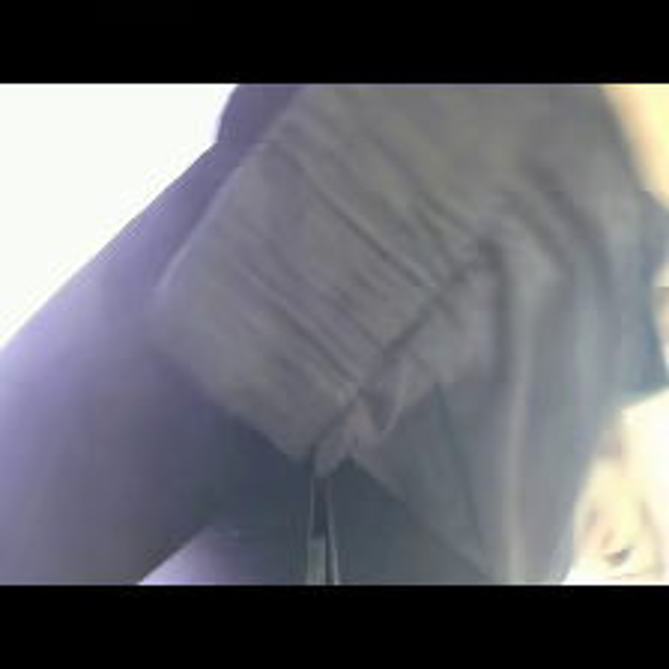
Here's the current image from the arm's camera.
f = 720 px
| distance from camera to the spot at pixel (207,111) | 240 mm |
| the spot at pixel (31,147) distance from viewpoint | 204 mm |
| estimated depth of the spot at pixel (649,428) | 389 mm |
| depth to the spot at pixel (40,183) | 207 mm |
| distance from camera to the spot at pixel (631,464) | 397 mm |
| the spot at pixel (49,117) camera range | 207 mm |
